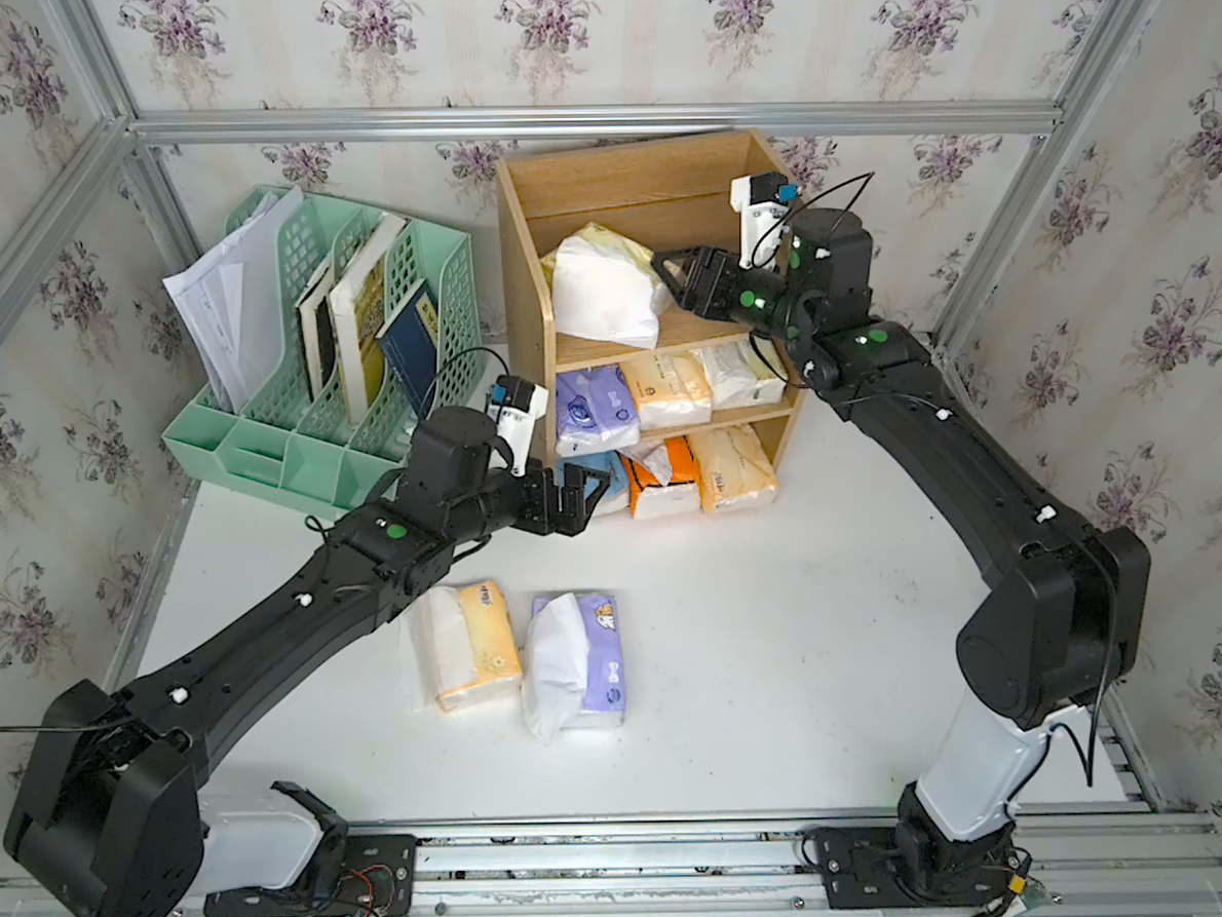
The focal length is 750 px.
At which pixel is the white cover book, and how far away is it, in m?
(316, 309), 0.974 m
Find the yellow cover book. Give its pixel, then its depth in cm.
(358, 300), 91.4 cm
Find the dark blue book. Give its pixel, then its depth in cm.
(409, 342), 102.2 cm
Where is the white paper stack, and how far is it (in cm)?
(232, 301), 93.1 cm
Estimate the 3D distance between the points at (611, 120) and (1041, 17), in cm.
52.1
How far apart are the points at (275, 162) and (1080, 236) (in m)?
1.071
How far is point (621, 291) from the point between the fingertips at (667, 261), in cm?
7.1
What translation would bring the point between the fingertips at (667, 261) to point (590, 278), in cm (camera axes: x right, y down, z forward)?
-8.4, 2.5, -3.6
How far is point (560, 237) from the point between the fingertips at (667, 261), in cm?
11.9
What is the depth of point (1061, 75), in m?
0.938
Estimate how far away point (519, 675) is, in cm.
83.8
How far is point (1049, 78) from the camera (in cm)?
94.8
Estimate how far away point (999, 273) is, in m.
1.136
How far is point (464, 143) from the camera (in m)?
1.024
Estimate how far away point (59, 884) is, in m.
0.415
